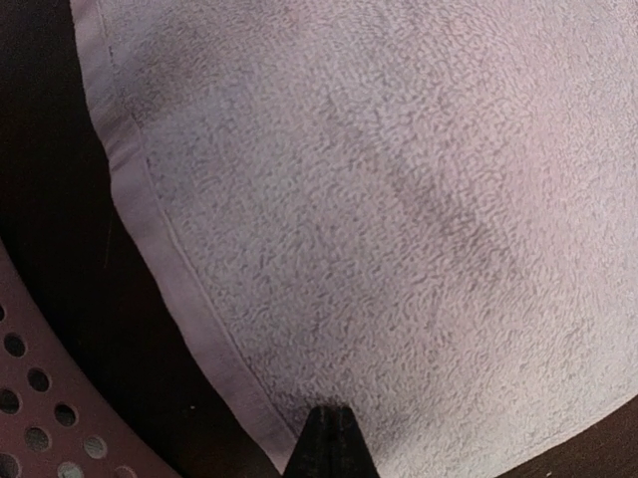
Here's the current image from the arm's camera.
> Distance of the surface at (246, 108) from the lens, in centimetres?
7.9 cm
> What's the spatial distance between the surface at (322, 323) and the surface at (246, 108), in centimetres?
6.0 cm
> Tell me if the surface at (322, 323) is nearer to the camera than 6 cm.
no
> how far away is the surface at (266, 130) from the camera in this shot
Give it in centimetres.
8.0 cm
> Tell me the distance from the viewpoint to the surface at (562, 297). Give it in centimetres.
8.0 cm
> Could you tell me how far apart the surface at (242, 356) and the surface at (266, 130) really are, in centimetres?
6.3 cm
